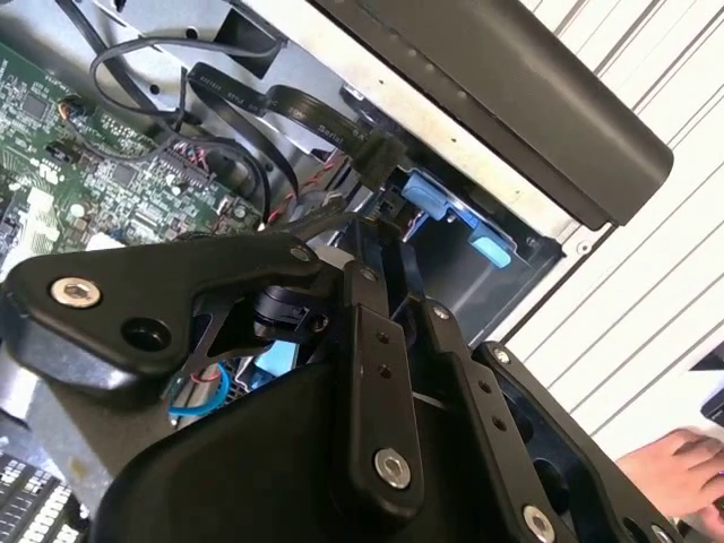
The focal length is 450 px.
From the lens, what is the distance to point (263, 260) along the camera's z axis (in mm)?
102

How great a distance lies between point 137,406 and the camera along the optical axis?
69 millimetres

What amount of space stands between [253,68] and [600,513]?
192mm

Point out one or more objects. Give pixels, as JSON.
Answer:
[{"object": "black disk wire connector", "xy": [385, 206]}]

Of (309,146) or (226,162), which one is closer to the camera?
(309,146)

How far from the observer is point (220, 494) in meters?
0.058

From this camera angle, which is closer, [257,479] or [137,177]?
[257,479]

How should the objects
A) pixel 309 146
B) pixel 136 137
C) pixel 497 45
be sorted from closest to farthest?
1. pixel 497 45
2. pixel 309 146
3. pixel 136 137

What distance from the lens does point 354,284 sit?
0.113 metres

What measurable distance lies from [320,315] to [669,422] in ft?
2.002

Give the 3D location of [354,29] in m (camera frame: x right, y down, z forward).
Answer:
(-0.002, -0.067, 0.125)

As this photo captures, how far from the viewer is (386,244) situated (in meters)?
0.156

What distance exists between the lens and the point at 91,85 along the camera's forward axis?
27.1 cm

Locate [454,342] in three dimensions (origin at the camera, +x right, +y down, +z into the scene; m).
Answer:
(0.023, 0.018, 0.112)

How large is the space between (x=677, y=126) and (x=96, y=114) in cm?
37.7

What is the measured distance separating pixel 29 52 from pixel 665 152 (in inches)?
13.07

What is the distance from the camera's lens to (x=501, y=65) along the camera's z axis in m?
0.131

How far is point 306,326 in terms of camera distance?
0.376 ft
